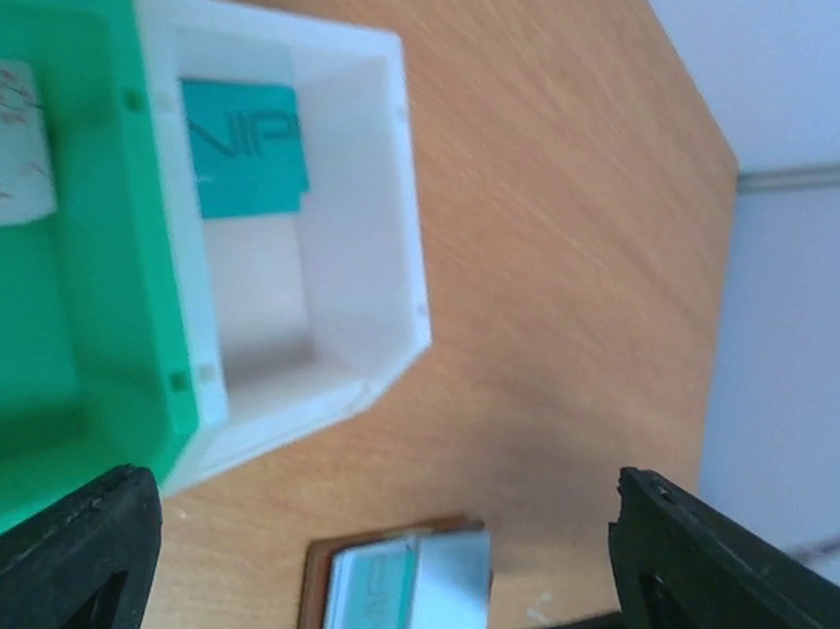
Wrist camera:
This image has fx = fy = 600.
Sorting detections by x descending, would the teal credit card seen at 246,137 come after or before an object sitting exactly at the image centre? after
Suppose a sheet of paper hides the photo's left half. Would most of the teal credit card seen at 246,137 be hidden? yes
